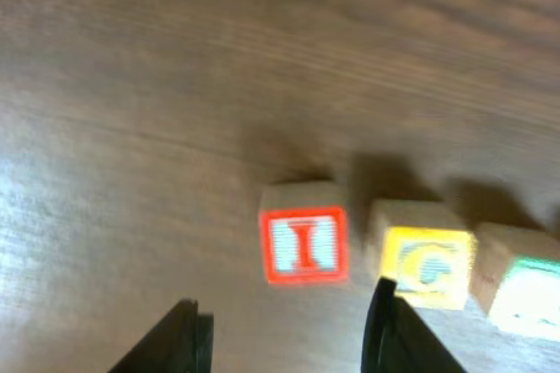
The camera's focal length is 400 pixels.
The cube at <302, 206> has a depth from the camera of 14.6 cm.
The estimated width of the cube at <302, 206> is 3.0 cm.
